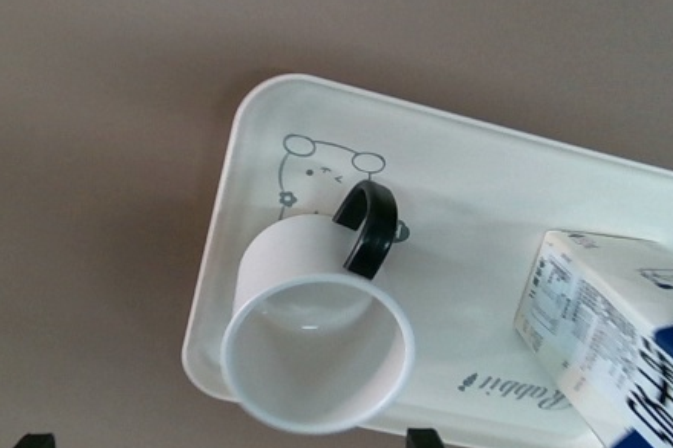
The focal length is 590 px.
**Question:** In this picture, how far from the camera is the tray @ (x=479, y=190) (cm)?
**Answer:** The tray @ (x=479, y=190) sits about 35.2 cm away.

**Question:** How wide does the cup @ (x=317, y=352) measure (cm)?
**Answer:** roughly 8.0 cm

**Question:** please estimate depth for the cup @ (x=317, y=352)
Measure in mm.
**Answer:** Maybe 372 mm.

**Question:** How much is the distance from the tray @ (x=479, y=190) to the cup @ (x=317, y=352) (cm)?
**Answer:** Just about 14.0 cm.

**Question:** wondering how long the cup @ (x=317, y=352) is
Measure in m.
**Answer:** 0.120 m.

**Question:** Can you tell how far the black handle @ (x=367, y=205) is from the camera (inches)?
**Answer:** 11.6 in or so.

